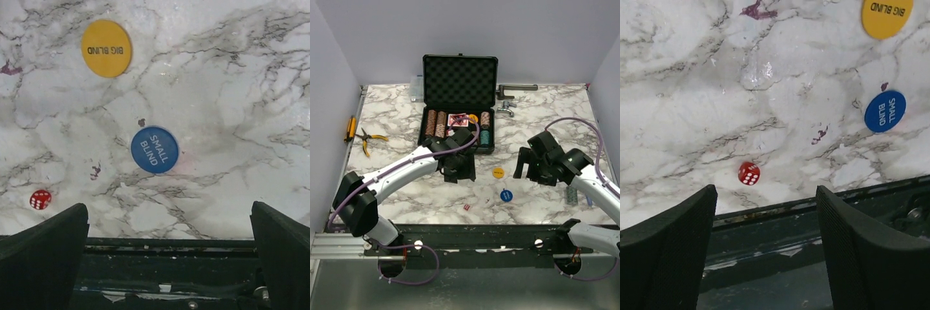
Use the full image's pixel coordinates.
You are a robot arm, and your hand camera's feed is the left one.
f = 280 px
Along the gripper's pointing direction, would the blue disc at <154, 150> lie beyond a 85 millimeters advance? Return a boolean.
true
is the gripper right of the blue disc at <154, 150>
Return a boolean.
true
